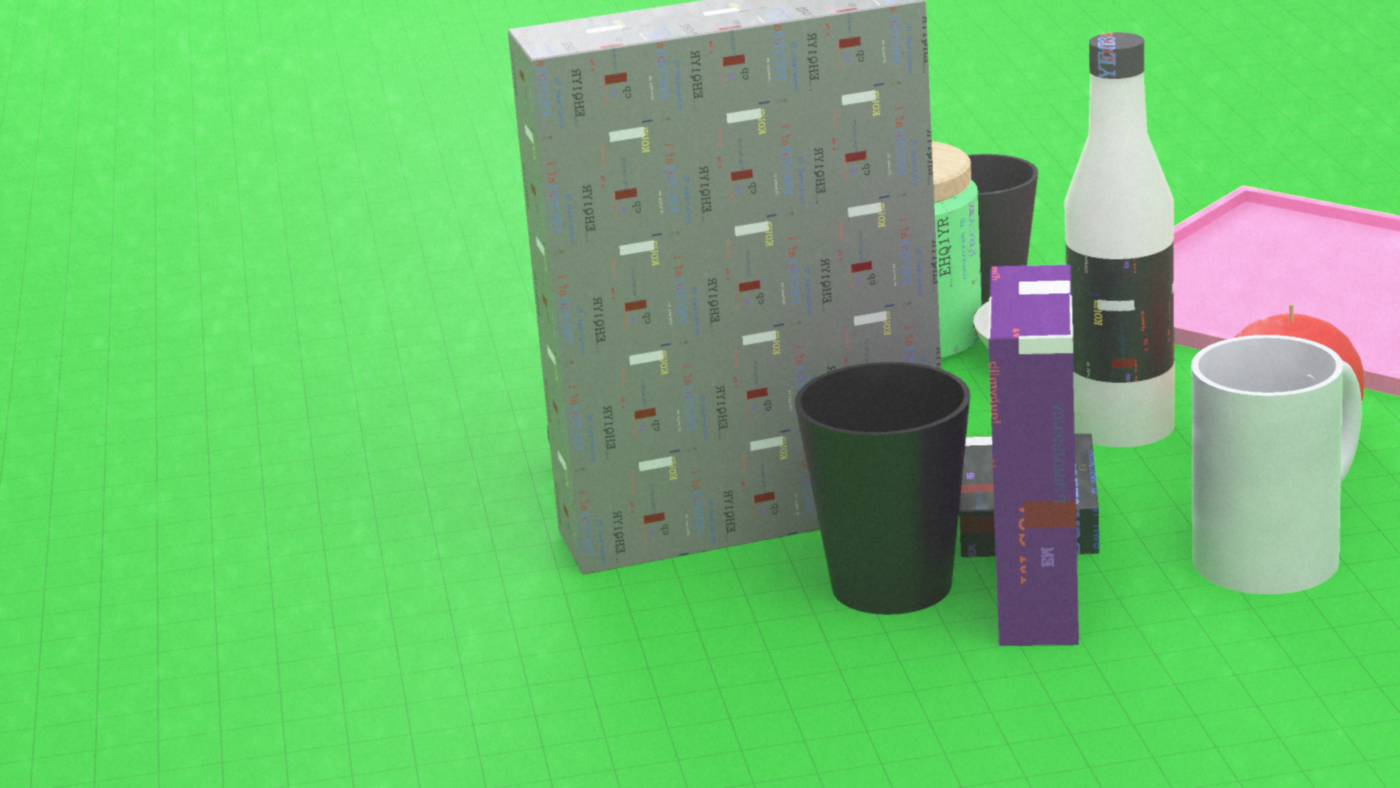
What's the depth of the cup located at (886, 480) in this frame, in centimeters? -> 146 cm
What's the straight distance from the mug located at (1270, 461) over to the box located at (1033, 454), in centimeters? -> 13 cm
i need the depth for the mug located at (1270, 461)
[centimeters] -> 146 cm
